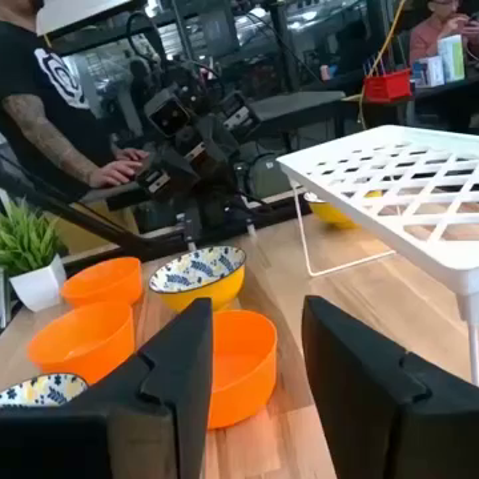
### What distance along the pointing axis separates the jaws from the cream blue-and-yellow patterned mini bowl near (x=48, y=390)?
I'd say 21.5 cm.

### Tell me the sideways distance I'd have to cover to line up with the cream blue-and-yellow patterned mini bowl near (x=48, y=390).
16.6 cm left, approximately.

### how far away is the orange bowl near (x=244, y=330) from the camera in this shot
I'd say 41.5 cm.

### I want to point straight at the cream blue-and-yellow patterned mini bowl near (x=48, y=390). In my camera view, up or down?
Shift down, then it points at the cream blue-and-yellow patterned mini bowl near (x=48, y=390).

### Need the vertical delta between the gripper's pointing axis and the orange bowl near (x=244, y=330) in end-effector coordinates.
Roughly 17.0 cm down.

